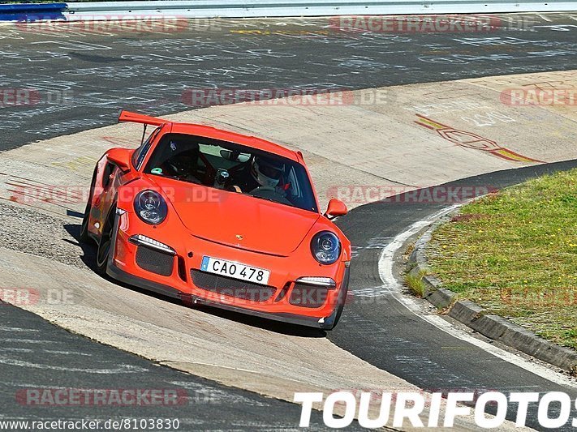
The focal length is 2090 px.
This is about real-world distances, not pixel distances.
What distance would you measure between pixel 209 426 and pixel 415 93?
34815mm

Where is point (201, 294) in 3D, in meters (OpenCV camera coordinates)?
(-0.65, 0.59, 15.62)

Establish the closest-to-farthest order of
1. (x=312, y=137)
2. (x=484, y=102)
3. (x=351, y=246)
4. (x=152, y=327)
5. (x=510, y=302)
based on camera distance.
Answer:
(x=152, y=327) → (x=510, y=302) → (x=351, y=246) → (x=312, y=137) → (x=484, y=102)

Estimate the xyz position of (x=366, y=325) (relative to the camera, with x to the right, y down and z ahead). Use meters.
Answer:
(0.67, 0.94, 17.99)

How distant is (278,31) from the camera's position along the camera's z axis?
183 feet

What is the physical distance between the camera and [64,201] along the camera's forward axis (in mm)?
24731

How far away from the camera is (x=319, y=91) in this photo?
43001 mm

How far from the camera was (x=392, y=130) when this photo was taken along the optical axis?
40.3 metres

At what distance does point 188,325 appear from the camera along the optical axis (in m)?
15.0

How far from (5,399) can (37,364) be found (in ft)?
3.83

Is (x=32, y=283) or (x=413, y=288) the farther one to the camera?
(x=413, y=288)

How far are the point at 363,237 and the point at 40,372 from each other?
1517cm

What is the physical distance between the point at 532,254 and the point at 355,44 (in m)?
31.4

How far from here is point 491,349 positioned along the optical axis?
1699 cm

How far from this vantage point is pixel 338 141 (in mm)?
37658

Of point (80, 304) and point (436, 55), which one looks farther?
point (436, 55)

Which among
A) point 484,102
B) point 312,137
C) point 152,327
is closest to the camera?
point 152,327

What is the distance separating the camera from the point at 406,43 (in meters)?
55.9

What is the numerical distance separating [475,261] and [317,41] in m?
31.6

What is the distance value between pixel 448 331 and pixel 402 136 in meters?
21.9

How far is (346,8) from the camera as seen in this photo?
2416 inches

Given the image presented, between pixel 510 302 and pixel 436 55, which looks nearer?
pixel 510 302

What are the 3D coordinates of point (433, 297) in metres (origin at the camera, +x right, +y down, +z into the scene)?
(1.42, 0.80, 20.35)
